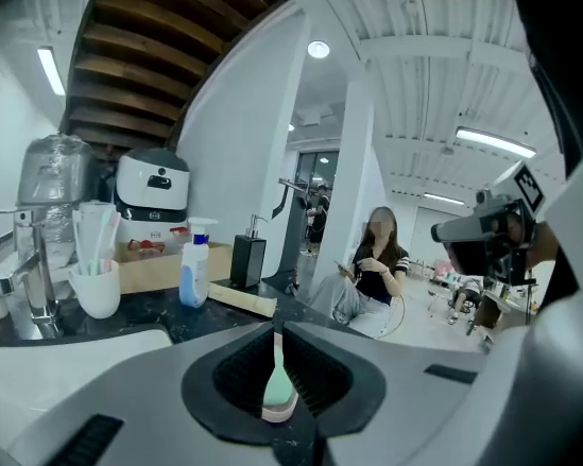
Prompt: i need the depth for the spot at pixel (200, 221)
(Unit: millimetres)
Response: I'd estimate 258 mm.

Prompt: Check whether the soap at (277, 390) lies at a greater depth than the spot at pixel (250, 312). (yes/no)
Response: no

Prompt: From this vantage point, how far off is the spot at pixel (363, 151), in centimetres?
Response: 130.5 cm, roughly.

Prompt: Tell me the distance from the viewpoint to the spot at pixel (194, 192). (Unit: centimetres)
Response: About 121.9 cm.

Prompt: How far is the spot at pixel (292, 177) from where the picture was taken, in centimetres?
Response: 765.7 cm.

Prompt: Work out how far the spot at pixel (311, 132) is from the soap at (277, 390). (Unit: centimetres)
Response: About 759.3 cm apart.

